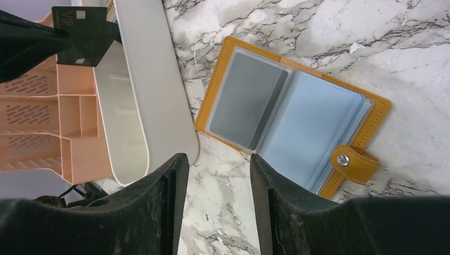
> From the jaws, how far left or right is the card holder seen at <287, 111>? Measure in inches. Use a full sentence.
The left/right gap between the gripper fingers and the card holder seen at <287, 111> measures 2.5 inches right.
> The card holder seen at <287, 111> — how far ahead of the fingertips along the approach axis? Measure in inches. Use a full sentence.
Measured along the approach axis, the fingertips are short of the card holder seen at <287, 111> by 2.9 inches.
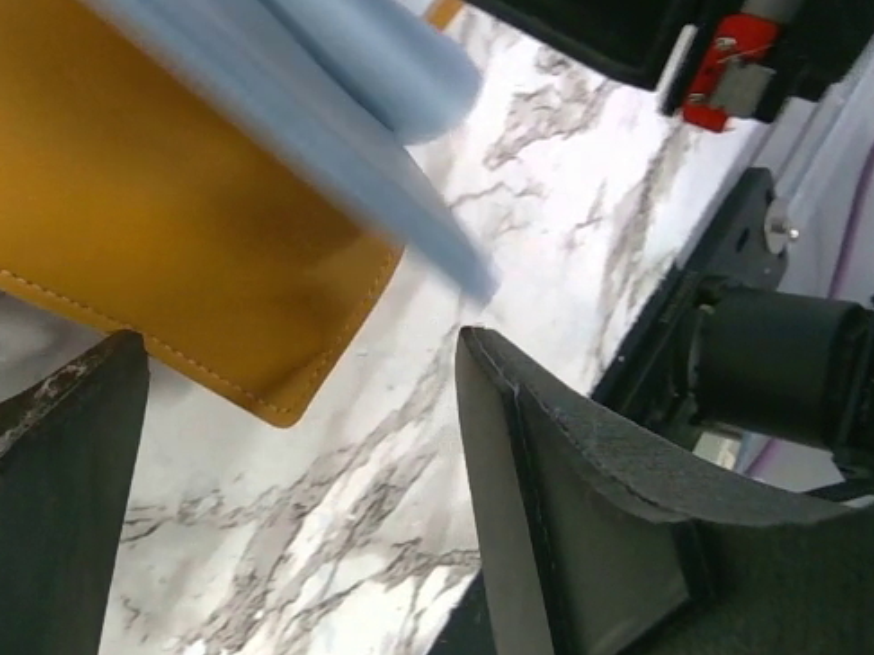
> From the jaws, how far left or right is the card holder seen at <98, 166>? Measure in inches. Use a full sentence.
The left/right gap between the gripper fingers and the card holder seen at <98, 166> measures 1.6 inches left.
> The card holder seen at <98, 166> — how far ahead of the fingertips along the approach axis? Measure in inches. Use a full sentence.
Measured along the approach axis, the fingertips are short of the card holder seen at <98, 166> by 1.0 inches.
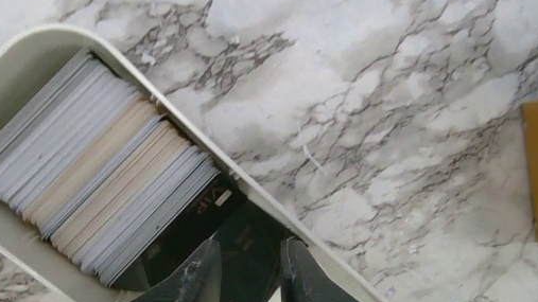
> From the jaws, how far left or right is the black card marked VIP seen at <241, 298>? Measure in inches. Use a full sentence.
The left/right gap between the gripper fingers and the black card marked VIP seen at <241, 298> measures 0.6 inches left.
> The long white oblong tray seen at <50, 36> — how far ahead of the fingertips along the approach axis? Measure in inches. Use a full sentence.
Measured along the approach axis, the fingertips are short of the long white oblong tray seen at <50, 36> by 4.0 inches.
